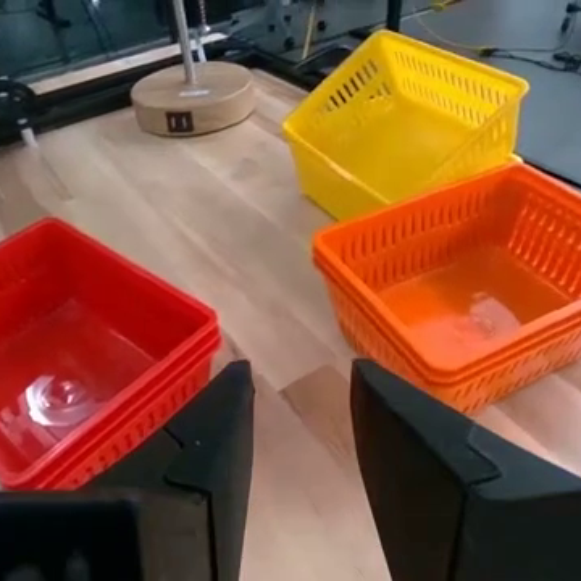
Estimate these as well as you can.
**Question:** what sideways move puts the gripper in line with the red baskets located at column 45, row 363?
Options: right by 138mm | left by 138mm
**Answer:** left by 138mm

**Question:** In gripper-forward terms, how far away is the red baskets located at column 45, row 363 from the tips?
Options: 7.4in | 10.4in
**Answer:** 7.4in

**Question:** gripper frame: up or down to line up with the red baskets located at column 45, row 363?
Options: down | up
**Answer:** down

